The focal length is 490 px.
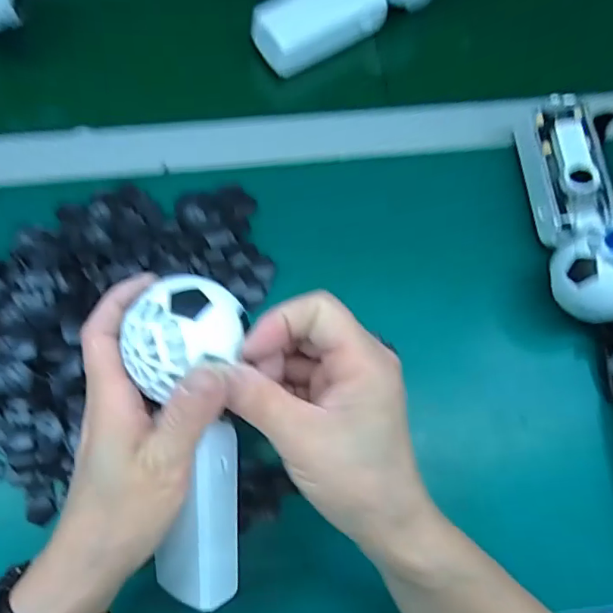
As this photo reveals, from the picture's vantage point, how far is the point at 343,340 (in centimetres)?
21.4

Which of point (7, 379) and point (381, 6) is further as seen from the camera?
point (381, 6)

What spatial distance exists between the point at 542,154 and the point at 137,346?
33.8cm

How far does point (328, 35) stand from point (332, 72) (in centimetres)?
4.5

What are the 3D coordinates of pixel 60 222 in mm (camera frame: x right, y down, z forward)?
(-184, -60, 357)

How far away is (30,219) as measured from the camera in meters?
0.36

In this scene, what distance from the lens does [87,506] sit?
18.6 cm

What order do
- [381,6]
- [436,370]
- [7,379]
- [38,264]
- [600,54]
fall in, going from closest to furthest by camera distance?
[7,379], [38,264], [436,370], [381,6], [600,54]

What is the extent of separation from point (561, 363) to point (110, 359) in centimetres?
31.8

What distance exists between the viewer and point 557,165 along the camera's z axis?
0.41 meters

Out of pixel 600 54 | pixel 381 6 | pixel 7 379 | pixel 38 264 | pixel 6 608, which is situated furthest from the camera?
pixel 600 54

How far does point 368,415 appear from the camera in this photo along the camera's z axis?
201 millimetres

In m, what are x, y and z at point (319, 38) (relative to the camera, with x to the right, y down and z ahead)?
(0.005, -0.208, 0.450)

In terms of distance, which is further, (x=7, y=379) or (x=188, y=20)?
(x=188, y=20)

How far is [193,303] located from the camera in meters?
0.22

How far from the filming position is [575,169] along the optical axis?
0.40m

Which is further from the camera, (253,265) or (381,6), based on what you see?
(381,6)

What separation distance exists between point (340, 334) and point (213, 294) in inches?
2.39

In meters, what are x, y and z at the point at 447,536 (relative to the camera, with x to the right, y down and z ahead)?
(0.065, 0.108, 0.223)

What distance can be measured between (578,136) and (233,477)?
0.35 metres

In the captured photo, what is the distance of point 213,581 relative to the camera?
233 mm

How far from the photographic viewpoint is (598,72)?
974 mm

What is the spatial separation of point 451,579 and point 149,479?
0.14 m
